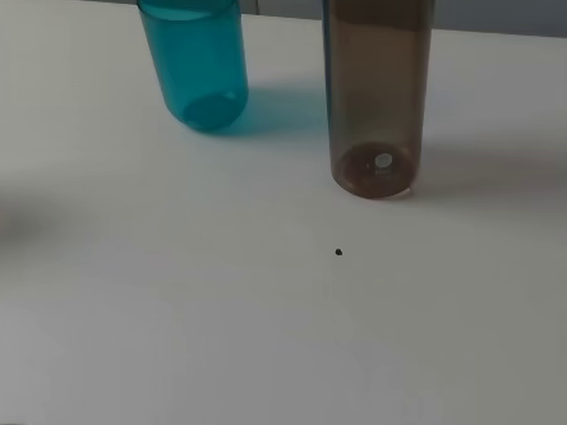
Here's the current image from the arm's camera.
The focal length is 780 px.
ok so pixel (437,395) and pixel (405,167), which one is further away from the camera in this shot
pixel (405,167)

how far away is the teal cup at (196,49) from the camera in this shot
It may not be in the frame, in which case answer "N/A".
21.5 in

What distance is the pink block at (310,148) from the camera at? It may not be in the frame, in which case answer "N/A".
N/A

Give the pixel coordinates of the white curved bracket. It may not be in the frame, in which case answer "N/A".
N/A

